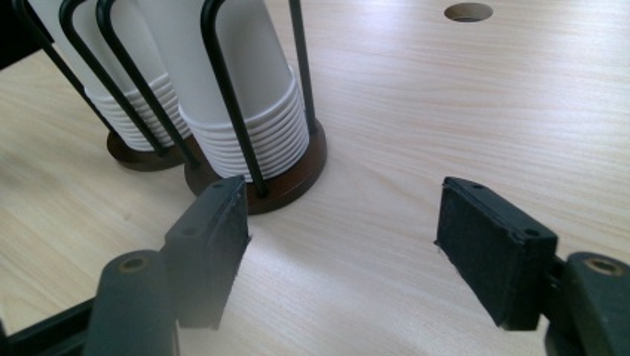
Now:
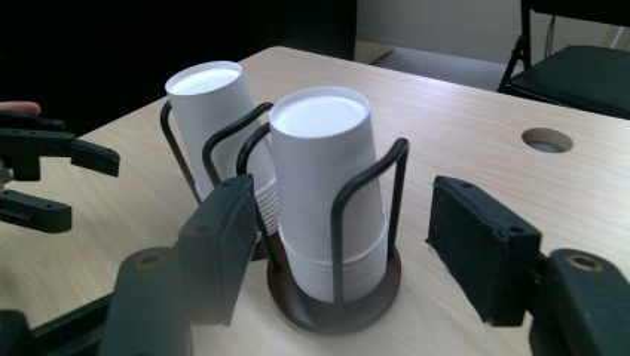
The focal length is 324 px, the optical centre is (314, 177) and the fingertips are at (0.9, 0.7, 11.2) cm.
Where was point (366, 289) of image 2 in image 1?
[286, 162]
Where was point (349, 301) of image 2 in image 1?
[270, 176]
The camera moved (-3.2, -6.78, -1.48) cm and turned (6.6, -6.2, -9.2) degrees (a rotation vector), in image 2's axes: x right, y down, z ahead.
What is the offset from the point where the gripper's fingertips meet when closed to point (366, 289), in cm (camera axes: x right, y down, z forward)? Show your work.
In image 1: (286, 162)
Lens distortion: small
Without the rotation = (286, 162) rotated by (-6.6, 6.2, 9.2) degrees = (321, 198)
Disparity in y = 198 − 289 = -91 px
Pixels from centre = 198 − 177 = 21 px
Depth = (focal length × move down − pixels from centre × move ahead) / disparity = (324 × (-6.78) − 21 × (-1.48)) / (-91) = (-2196.72 − (-31.08)) / (-91) = -2165.64 / (-91) = 23.8 cm
Right of the camera = (x − centre x) × depth / focal length = (366 − 314) × 23.8 / 324 = 3.8 cm
Down from the camera = (y − centre y) × depth / focal length = (289 − 177) × 23.8 / 324 = 8.2 cm
From the fingertips = (right, down, depth) − fingertips = (3.8, 8.2, 23.8) − (0.9, 0.7, 11.2) = (2.9, 7.5, 12.6) cm
Would closing now pinch that exact spot? no
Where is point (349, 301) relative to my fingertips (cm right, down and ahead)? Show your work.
In image 1: (270, 176)
Lens distortion: small
Without the rotation = (270, 176) rotated by (-6.6, 6.2, 9.2) degrees = (303, 209)
Disparity in y = 209 − 301 = -92 px
Pixels from centre = 209 − 177 = 32 px
Depth = (focal length × move down − pixels from centre × move ahead) / disparity = (324 × (-6.78) − 32 × (-1.48)) / (-92) = (-2196.72 − (-47.36)) / (-92) = -2149.36 / (-92) = 23.4 cm
Right of the camera = (x − centre x) × depth / focal length = (349 − 314) × 23.4 / 324 = 2.5 cm
Down from the camera = (y − centre y) × depth / focal length = (301 − 177) × 23.4 / 324 = 9.0 cm
From the fingertips = (right, down, depth) − fingertips = (2.5, 9.0, 23.4) − (0.9, 0.7, 11.2) = (1.6, 8.3, 12.2) cm
Would closing now pinch that exact spot? no
